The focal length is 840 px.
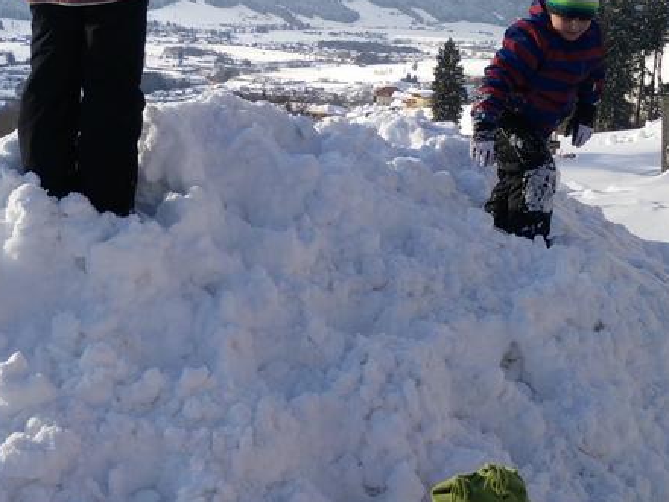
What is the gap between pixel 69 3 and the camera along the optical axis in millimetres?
3115

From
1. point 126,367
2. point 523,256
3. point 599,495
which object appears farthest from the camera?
point 523,256

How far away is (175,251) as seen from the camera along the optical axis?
126 inches

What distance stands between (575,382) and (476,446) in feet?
2.38

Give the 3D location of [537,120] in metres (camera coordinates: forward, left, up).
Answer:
(4.71, -1.09, 0.72)

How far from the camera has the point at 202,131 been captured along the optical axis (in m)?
3.92

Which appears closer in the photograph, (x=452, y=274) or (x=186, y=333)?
(x=186, y=333)

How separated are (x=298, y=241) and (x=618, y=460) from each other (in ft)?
5.11

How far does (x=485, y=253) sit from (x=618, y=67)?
45400 millimetres

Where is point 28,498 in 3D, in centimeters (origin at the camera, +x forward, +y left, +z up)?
(242, 89, -71)

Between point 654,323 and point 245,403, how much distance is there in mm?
2500

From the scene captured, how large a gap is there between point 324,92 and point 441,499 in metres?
55.7

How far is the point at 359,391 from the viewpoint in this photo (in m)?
3.17

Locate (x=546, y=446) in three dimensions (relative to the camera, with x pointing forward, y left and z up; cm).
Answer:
(353, -81, -74)

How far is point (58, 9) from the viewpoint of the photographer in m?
3.20

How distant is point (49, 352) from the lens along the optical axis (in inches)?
108

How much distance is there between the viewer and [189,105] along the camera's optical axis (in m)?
4.02

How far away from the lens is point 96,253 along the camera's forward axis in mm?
3003

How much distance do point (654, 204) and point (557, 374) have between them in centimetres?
995

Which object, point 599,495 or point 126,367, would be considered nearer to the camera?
point 126,367

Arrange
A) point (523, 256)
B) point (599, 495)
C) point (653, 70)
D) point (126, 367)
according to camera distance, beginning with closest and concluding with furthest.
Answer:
point (126, 367)
point (599, 495)
point (523, 256)
point (653, 70)

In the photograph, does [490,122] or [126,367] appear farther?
[490,122]

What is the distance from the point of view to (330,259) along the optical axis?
368cm
